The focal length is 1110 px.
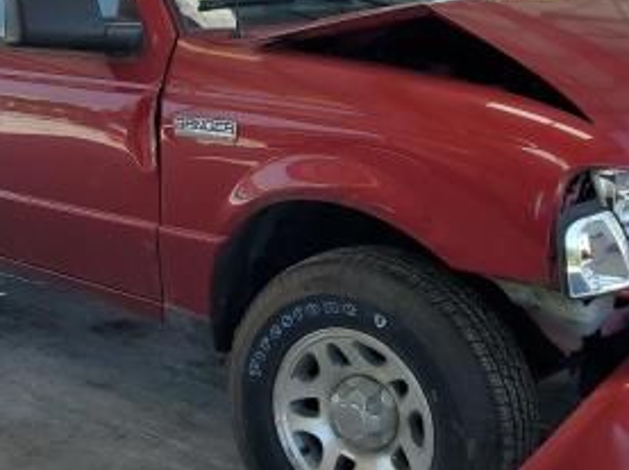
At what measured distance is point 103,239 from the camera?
3504mm

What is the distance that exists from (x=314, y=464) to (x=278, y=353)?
0.31 metres

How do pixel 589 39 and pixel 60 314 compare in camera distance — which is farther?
pixel 60 314

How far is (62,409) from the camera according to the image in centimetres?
400

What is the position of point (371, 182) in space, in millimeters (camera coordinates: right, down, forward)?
(137, -127, 2696)

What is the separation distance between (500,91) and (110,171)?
1.33 m

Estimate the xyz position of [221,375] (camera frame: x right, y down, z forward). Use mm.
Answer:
(-363, 547, 4297)

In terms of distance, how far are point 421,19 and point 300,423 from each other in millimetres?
1108

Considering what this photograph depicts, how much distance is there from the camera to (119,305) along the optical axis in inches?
143

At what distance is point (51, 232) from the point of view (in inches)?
145

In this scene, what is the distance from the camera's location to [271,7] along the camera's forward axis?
3435 mm

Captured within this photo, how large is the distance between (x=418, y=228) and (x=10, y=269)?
6.44 ft

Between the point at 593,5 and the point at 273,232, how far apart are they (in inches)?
42.8

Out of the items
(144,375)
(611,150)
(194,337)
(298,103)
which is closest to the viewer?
(611,150)

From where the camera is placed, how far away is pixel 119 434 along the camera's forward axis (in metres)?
3.78

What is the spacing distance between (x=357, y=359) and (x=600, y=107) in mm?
863

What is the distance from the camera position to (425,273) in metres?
2.69

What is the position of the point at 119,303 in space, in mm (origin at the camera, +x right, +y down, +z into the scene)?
(-644, 224, 3622)

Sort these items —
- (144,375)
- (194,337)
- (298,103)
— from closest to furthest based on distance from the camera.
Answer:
(298,103), (194,337), (144,375)

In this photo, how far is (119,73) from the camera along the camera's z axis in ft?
10.8

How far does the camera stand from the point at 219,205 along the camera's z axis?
3096 millimetres

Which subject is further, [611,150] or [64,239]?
[64,239]

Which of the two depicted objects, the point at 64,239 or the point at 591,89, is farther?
the point at 64,239
